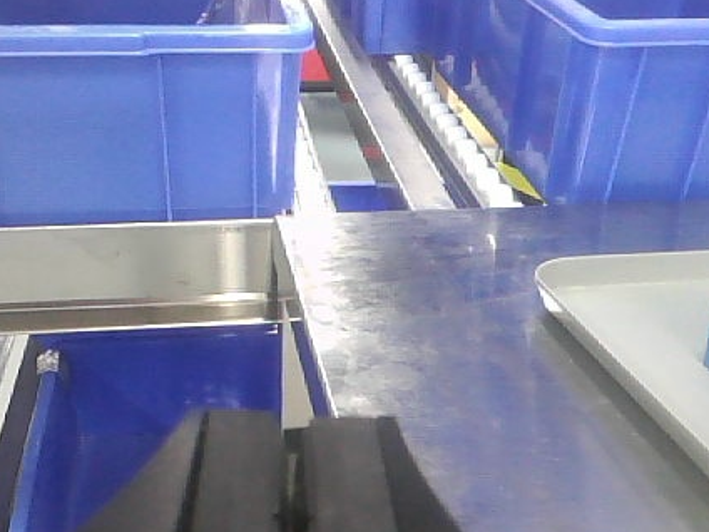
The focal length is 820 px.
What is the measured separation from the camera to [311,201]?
71.0 centimetres

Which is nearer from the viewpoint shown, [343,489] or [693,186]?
[343,489]

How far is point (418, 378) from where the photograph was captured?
413 mm

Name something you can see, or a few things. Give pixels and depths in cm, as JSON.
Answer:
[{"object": "shelf", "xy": [9, 268], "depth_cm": 61.0}]

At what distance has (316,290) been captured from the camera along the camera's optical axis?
0.50 metres

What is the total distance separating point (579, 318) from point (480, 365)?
5.8 centimetres

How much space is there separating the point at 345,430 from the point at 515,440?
0.898 ft

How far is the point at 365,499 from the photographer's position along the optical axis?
9.7 cm

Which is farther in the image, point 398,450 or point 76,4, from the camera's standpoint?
point 76,4

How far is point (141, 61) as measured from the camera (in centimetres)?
55.5

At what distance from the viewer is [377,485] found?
3.94 inches

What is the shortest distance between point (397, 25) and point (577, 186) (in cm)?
46.2

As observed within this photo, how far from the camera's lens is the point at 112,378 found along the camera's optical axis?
3.747 ft

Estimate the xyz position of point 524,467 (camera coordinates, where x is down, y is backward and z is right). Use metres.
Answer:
(0.084, -0.357, 0.070)

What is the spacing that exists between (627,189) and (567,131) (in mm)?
65

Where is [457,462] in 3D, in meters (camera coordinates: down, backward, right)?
(0.083, -0.356, 0.043)

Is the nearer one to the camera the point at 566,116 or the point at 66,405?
the point at 566,116

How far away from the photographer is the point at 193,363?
45.46 inches
